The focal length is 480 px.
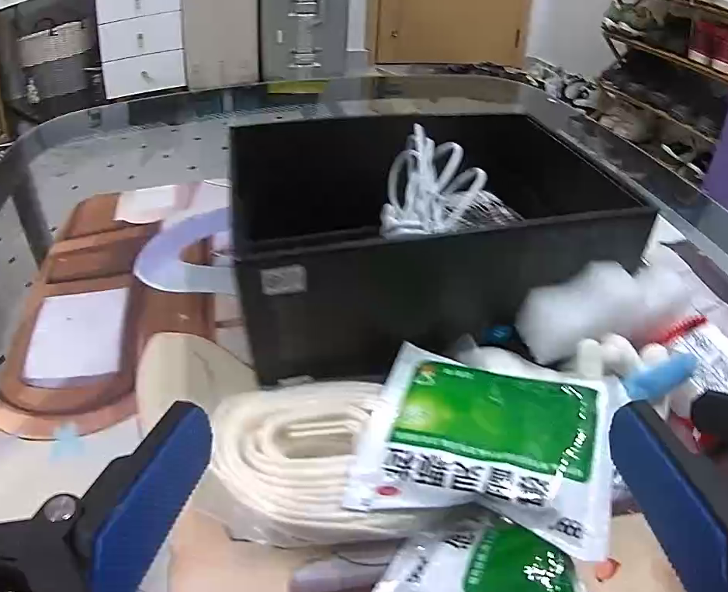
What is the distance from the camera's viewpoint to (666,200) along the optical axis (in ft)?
1.321

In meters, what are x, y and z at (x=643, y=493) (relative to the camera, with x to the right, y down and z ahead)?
(0.059, 0.044, 0.083)

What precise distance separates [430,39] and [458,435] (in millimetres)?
2503

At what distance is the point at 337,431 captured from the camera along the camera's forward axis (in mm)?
158

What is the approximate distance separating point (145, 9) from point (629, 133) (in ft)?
6.287

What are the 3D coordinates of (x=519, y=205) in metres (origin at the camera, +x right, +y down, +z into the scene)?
(0.093, -0.054, 0.272)

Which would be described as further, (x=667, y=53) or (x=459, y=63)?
(x=459, y=63)

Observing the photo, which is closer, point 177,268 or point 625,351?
point 625,351

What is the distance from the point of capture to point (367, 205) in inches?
10.38

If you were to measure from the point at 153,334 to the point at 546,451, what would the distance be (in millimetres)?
178

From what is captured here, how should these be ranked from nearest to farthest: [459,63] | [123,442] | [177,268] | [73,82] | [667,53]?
[123,442]
[177,268]
[667,53]
[73,82]
[459,63]

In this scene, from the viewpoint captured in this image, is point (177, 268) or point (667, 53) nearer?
point (177, 268)

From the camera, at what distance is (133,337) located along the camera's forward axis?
0.211 metres

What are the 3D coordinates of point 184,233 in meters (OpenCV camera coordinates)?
(-0.112, -0.037, 0.278)

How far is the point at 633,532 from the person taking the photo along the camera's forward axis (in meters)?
0.140

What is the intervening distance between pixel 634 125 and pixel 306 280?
184.9cm

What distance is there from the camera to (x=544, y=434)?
139 mm

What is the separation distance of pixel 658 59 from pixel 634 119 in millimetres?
269

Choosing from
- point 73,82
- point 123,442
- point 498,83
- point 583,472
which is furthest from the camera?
point 73,82

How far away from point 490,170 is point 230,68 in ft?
5.679

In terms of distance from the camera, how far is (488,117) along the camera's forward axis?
253 mm

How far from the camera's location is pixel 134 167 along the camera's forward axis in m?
0.428

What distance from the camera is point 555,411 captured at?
14.5 centimetres
